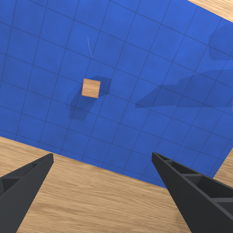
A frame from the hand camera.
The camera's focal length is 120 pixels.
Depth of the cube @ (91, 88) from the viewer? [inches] Around 8 in.
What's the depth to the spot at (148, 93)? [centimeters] Somewhere near 25 cm.
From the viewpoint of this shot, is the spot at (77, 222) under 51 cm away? yes
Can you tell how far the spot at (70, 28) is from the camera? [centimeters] Maybe 20 cm.
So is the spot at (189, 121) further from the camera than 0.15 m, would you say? yes
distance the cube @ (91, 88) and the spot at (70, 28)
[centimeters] 11 cm
